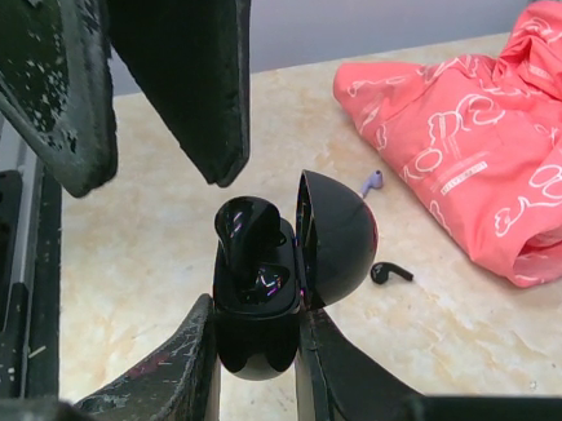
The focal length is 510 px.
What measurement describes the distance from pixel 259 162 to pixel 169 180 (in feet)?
0.292

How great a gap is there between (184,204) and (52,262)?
0.122 m

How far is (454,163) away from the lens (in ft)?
1.321

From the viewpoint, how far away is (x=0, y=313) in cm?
36.1

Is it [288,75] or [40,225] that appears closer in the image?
[40,225]

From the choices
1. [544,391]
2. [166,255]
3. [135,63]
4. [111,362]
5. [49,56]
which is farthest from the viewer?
[166,255]

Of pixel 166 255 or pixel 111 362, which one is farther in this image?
pixel 166 255

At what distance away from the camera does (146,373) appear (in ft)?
0.289

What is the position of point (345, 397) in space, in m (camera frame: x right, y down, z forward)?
(0.010, 0.029, 0.076)

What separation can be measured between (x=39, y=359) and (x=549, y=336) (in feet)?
1.166

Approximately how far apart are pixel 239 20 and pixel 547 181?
31.2 centimetres

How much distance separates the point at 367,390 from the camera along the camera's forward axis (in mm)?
79

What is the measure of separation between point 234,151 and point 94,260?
0.318 m

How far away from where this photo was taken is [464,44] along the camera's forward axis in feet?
2.327

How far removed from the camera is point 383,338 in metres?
0.344

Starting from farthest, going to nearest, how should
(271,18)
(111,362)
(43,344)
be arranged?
(271,18) → (43,344) → (111,362)

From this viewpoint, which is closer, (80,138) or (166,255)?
(80,138)

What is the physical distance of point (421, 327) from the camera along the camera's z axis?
0.351 metres

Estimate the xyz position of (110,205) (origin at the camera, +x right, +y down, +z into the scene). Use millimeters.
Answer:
(-156, -4, 464)

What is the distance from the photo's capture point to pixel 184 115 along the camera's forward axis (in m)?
0.139

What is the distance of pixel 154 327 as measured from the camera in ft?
1.176

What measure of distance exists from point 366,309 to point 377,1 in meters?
0.513

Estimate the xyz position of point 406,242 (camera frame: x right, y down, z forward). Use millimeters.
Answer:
(103, 26, 416)
